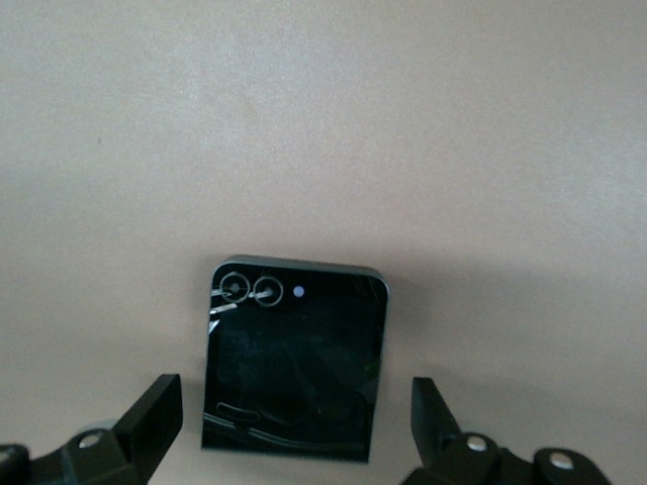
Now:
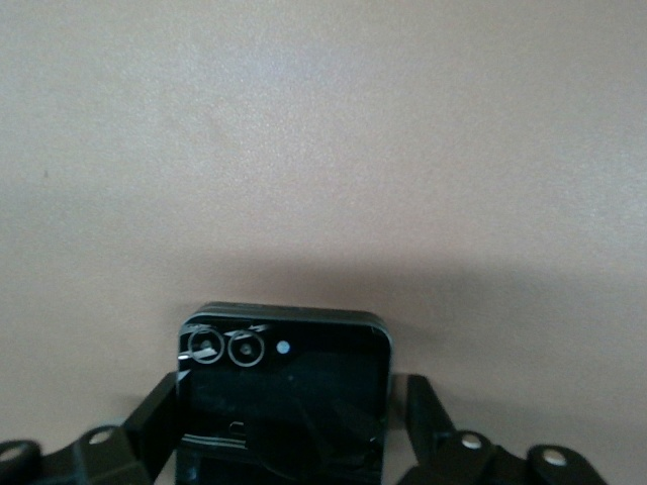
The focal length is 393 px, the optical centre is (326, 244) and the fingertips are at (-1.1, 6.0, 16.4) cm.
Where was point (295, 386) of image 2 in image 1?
[311, 324]
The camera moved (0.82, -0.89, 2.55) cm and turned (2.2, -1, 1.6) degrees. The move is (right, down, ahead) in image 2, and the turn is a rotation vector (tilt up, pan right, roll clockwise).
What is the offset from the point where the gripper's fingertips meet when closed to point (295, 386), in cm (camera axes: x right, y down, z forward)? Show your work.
In image 1: (311, 324)
Lens distortion: small
Without the rotation = (311, 324) rotated by (-2.2, 1, -1.6) degrees = (320, 340)
Disparity in y = 340 - 386 = -46 px
Pixels from centre = 340 - 244 = 96 px
Depth = (focal length * move down - pixels from centre * move ahead) / disparity = (393 * (-0.89) - 96 * 2.55) / (-46) = (-349.77 - 244.8) / (-46) = -594.57 / (-46) = 12.9 cm
Right of the camera = (x - centre x) * depth / focal length = (295 - 326) * 12.9 / 393 = -1.0 cm
Down from the camera = (y - centre y) * depth / focal length = (386 - 244) * 12.9 / 393 = 4.7 cm
Offset = (right, down, depth) - fingertips = (-1.0, 4.7, 12.9) - (-1.1, 6.0, 16.4) = (0.1, -1.3, -3.5) cm
Would closing now pinch that exact spot? maybe
